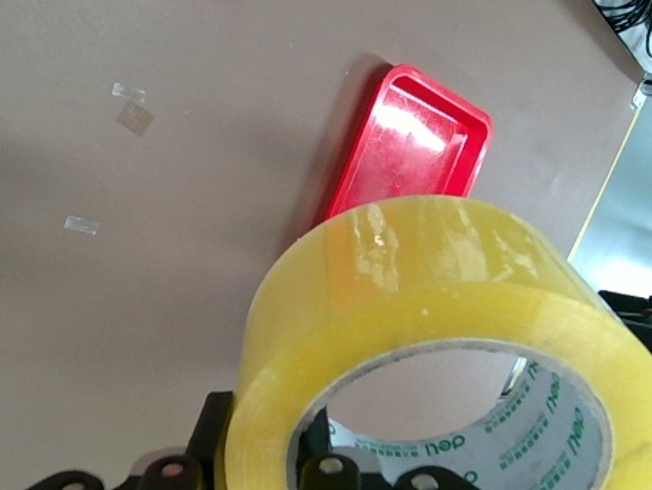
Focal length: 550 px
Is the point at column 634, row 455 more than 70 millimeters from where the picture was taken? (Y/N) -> Y.
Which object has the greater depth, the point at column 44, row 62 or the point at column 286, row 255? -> The point at column 44, row 62.
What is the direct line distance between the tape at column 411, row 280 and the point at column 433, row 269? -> 6 millimeters.
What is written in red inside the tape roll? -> The writing is green, and reads "deli".
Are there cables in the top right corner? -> Yes, some black cables are there.
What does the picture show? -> A robot gripper is at a large roll of tape above a plain surface, with a shallow plastic tray behind it and some cables at the edge.
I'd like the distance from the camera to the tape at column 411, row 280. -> 120 millimeters.
